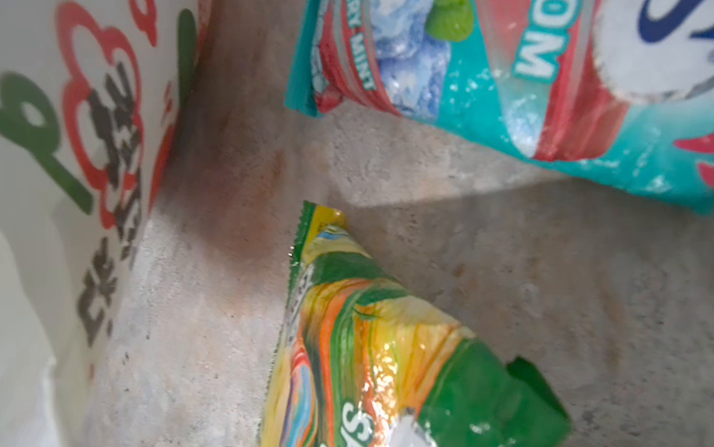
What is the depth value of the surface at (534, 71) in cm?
Roughly 10.9 centimeters
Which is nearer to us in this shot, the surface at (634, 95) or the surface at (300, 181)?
The surface at (634, 95)
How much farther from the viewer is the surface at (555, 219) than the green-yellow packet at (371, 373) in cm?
Roughly 2.4 centimeters
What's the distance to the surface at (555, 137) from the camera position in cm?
Roughly 10.6 centimeters
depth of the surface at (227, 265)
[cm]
Roughly 25.0 centimeters
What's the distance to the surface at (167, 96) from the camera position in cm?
Roughly 17.3 centimeters
